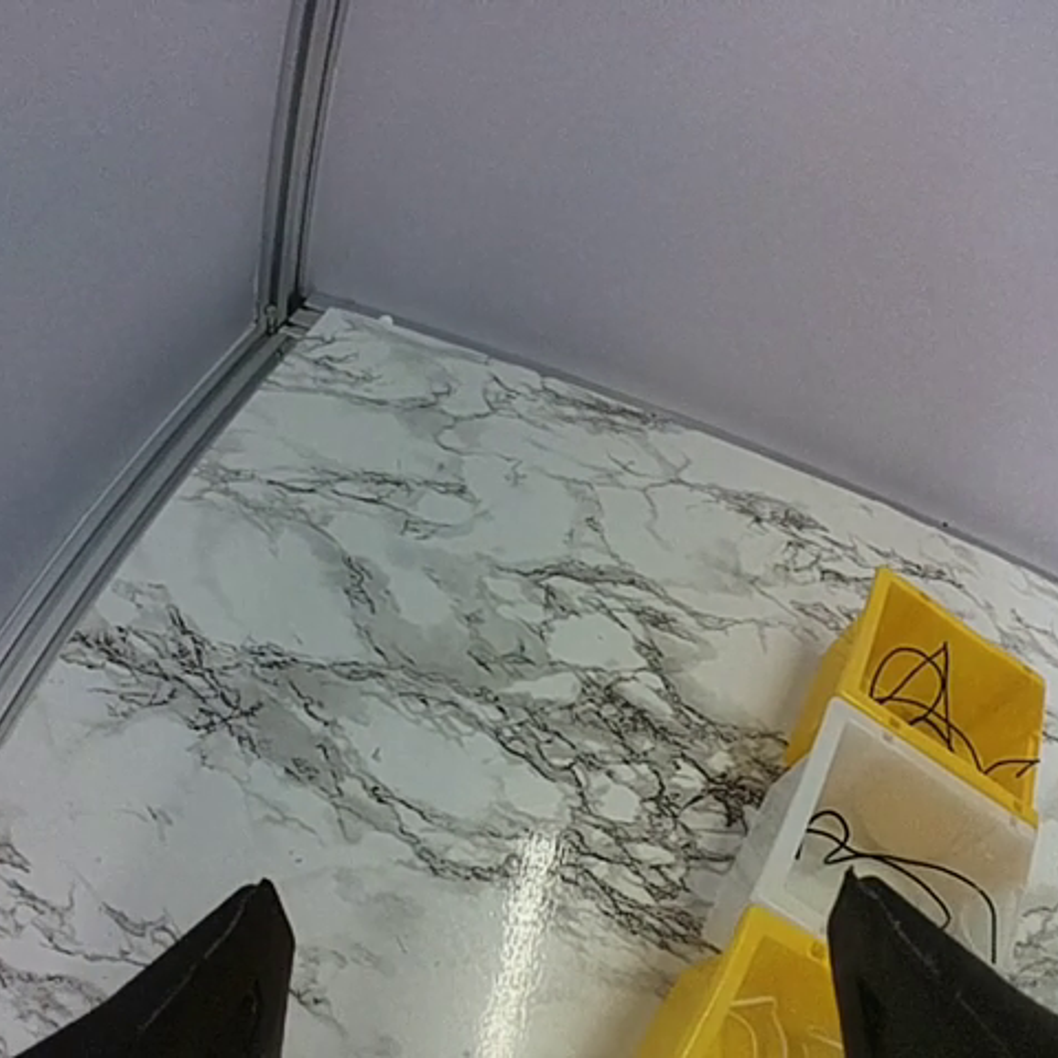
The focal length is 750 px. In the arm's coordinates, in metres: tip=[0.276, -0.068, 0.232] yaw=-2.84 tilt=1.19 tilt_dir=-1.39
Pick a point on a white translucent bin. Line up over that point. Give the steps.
White translucent bin: pixel (909, 810)
Going straight down, the gripper lands at: (399, 1037)
Error right in the image ≈ 0.243 m
Error up in the image ≈ 0.104 m
Image right, in the arm's axes = (cos(yaw), sin(yaw)) = (cos(-2.84), sin(-2.84)) = (-0.955, -0.297)
Image up, in the arm's axes = (-sin(yaw), cos(yaw)) = (0.297, -0.955)
Move = error right * image right + error up * image up = 0.243 * (-0.955, -0.297) + 0.104 * (0.297, -0.955) = (-0.201, -0.171) m
Goal = tip + move = (0.276, -0.068) + (-0.201, -0.171) = (0.075, -0.239) m
Length of the move = sqrt((-0.201)^2 + (-0.171)^2) = 0.264 m
Already lined up (within 0.02 m)? 0.264 >= 0.02, so no
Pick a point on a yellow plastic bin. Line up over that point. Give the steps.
Yellow plastic bin: pixel (904, 660)
Going straight down, the gripper lands at: (399, 1037)
Error right in the image ≈ 0.277 m
Error up in the image ≈ 0.206 m
Image right, in the arm's axes = (cos(yaw), sin(yaw)) = (cos(-2.84), sin(-2.84)) = (-0.955, -0.297)
Image up, in the arm's axes = (-sin(yaw), cos(yaw)) = (0.297, -0.955)
Move = error right * image right + error up * image up = 0.277 * (-0.955, -0.297) + 0.206 * (0.297, -0.955) = (-0.203, -0.279) m
Goal = tip + move = (0.276, -0.068) + (-0.203, -0.279) = (0.073, -0.347) m
Length of the move = sqrt((-0.203)^2 + (-0.279)^2) = 0.345 m
Already lined up (within 0.02 m)? 0.345 >= 0.02, so no
